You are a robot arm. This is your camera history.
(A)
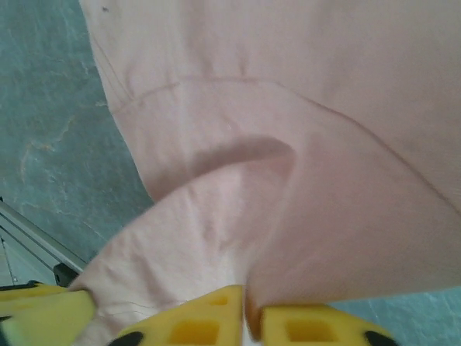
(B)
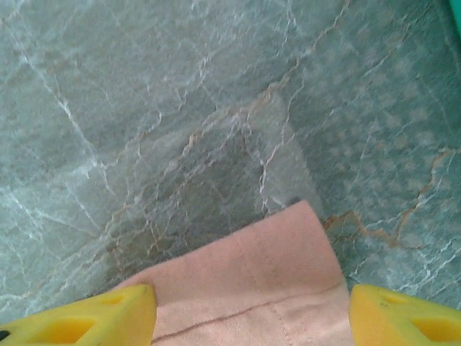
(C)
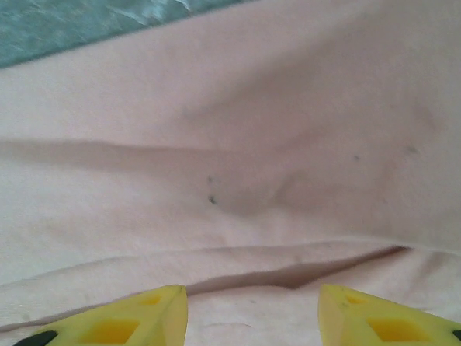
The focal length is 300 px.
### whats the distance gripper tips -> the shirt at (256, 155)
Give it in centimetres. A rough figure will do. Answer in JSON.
{"result_cm": 6}

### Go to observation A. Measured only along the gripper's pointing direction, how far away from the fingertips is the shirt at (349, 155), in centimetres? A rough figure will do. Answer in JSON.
{"result_cm": 5}

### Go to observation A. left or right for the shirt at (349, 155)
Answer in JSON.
{"result": "right"}

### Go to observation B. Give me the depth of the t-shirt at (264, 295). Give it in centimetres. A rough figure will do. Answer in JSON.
{"result_cm": 10}

